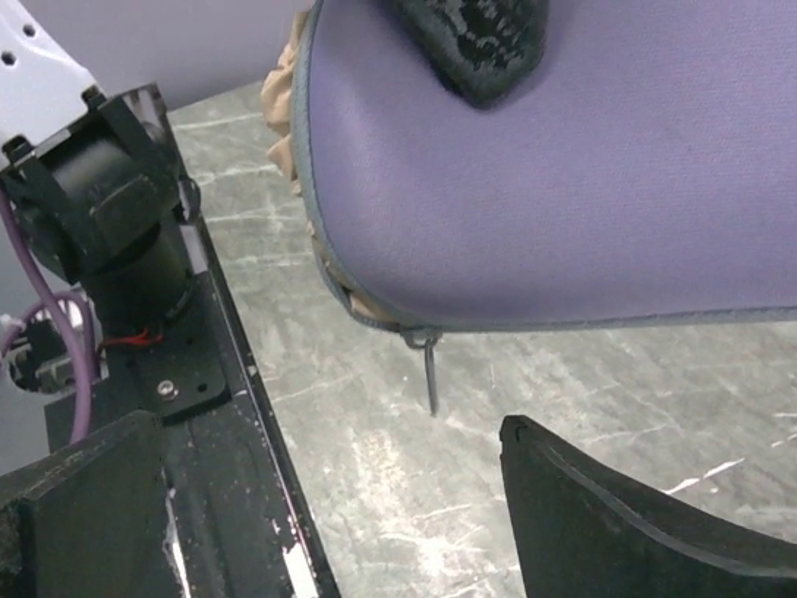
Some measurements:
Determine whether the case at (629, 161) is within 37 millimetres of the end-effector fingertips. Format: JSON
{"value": false}
